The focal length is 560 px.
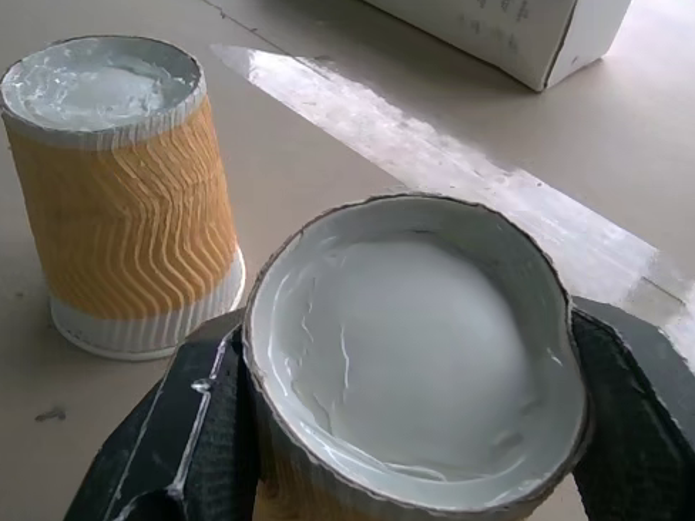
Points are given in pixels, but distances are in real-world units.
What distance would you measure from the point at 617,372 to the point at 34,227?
0.16m

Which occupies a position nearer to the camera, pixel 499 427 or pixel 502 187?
pixel 499 427

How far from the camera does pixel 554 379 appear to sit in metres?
0.08

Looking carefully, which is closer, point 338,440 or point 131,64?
point 338,440

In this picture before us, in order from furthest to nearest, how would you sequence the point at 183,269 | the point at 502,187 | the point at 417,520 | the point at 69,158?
1. the point at 502,187
2. the point at 183,269
3. the point at 69,158
4. the point at 417,520

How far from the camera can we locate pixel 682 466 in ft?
0.20

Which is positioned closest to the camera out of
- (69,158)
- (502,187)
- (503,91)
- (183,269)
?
(69,158)

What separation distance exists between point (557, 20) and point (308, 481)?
317mm

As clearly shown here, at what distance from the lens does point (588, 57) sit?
0.36 metres

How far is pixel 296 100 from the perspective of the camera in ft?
1.01

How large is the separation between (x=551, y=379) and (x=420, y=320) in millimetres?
21

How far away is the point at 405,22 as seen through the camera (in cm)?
38.7

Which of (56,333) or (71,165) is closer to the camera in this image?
(71,165)

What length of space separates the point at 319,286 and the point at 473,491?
0.127 feet

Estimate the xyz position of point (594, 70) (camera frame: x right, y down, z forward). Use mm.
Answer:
(164, -126, 364)

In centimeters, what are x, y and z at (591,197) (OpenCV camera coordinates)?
(12.0, -3.1, 27.2)

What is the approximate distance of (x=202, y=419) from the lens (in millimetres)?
66

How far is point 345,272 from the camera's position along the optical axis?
94 mm

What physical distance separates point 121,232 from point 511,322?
0.11 meters

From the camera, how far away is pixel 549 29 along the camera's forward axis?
31.9 cm

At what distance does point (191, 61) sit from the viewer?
6.50 inches

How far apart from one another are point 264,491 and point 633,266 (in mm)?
207

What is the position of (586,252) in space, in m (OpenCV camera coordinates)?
(0.105, -0.003, 0.244)
